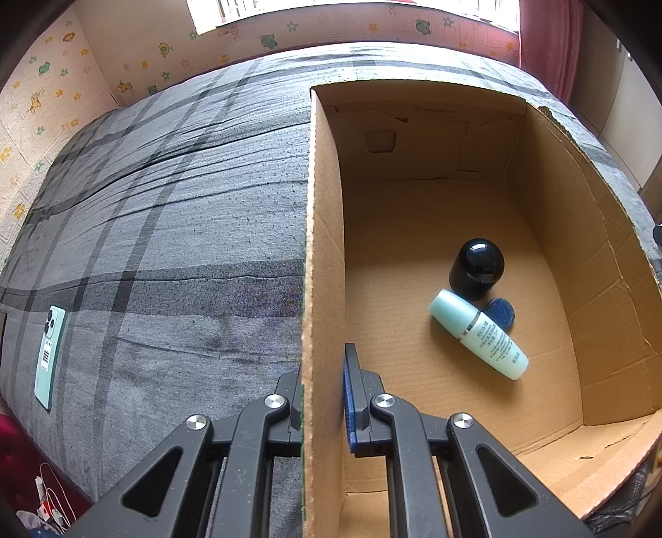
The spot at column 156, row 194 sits 305 mm from the camera.
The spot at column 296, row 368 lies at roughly 175 mm from the camera.
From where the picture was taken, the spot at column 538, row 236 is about 188 mm away.
